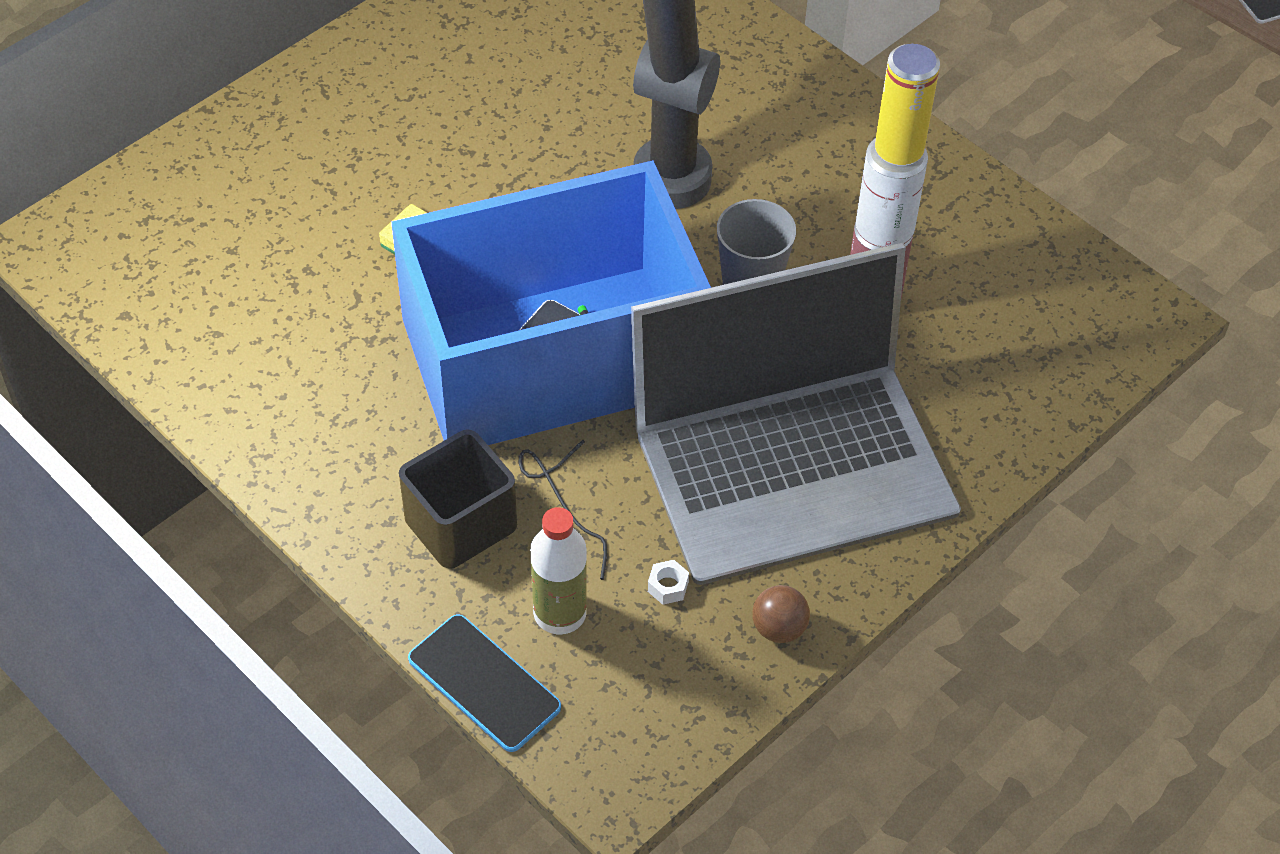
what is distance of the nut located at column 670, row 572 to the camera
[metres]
approx. 2.23 m

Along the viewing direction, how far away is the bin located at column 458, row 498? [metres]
approx. 2.29 m

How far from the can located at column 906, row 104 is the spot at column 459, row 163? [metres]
approx. 0.64 m

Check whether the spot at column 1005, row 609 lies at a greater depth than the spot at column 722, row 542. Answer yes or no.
yes

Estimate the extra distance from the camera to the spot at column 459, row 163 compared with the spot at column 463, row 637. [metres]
approx. 0.40 m

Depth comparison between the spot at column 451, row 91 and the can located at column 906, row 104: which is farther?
the spot at column 451, row 91

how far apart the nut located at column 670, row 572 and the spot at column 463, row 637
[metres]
approx. 0.23 m

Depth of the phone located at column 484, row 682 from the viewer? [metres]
approx. 2.15 m

